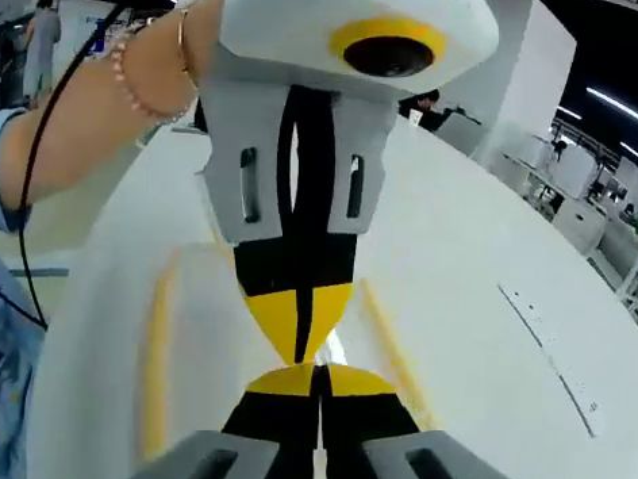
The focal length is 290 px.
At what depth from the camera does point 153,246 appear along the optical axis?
0.28m

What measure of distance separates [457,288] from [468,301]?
2.4cm

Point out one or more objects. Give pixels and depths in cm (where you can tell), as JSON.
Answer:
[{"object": "bead bracelet", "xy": [118, 65]}, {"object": "box", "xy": [196, 303], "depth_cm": 24.3}]

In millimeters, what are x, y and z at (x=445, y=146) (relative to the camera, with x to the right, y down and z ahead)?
(581, -427, 1175)

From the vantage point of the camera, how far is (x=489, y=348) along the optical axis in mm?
275

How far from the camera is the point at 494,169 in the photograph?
250.4 cm

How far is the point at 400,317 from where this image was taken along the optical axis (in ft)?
0.95

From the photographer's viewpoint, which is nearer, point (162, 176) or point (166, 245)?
point (166, 245)

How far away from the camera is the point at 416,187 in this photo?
620mm

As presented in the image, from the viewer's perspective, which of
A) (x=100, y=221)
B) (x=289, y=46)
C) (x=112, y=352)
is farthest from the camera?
(x=100, y=221)

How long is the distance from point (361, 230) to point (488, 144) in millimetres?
2884

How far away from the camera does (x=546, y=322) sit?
33.2cm

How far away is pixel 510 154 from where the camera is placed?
2.15m

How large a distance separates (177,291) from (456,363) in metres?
0.29

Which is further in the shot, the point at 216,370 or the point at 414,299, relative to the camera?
the point at 414,299

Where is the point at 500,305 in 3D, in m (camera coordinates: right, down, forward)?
(0.263, 0.095, 0.345)

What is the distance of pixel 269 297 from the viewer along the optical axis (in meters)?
0.11

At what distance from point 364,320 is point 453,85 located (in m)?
3.33
